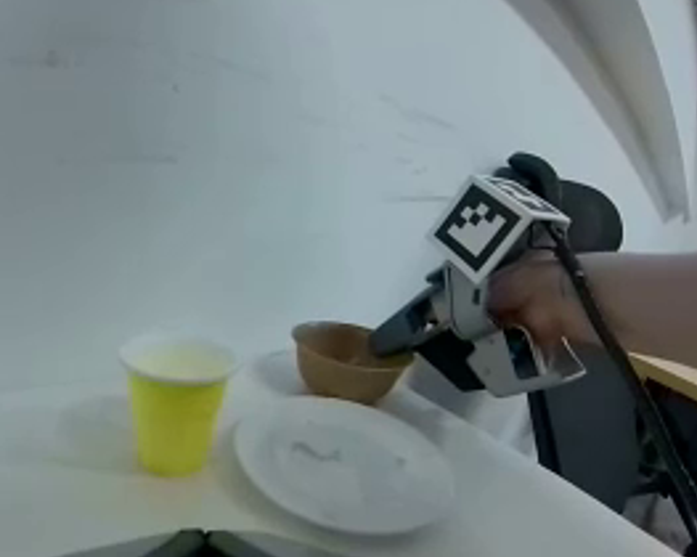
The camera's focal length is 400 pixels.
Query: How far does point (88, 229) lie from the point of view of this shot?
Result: 27.1 centimetres.
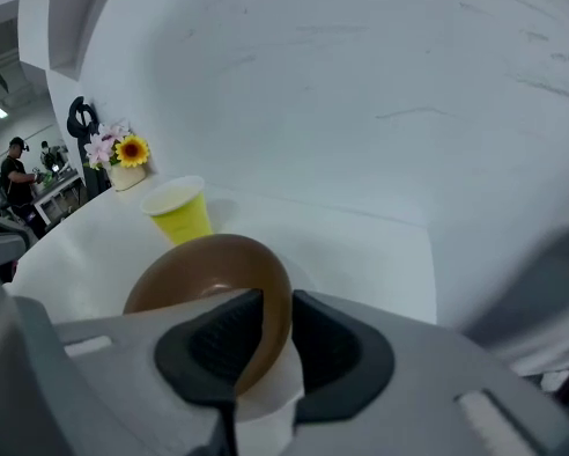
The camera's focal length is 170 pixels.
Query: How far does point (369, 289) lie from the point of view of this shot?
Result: 15.1 centimetres.
